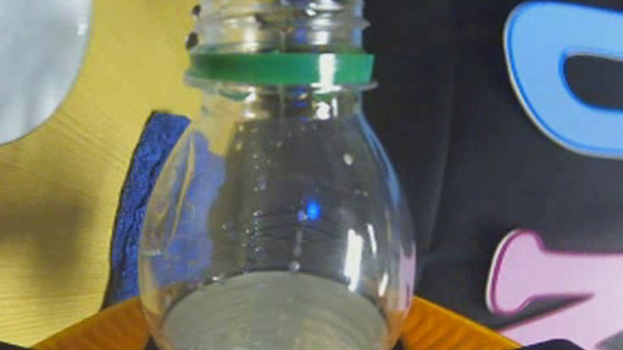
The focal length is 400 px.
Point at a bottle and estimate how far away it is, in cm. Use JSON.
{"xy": [276, 246], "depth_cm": 7.9}
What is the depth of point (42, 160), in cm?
17.8
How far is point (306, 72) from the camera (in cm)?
7.3
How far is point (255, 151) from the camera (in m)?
0.080
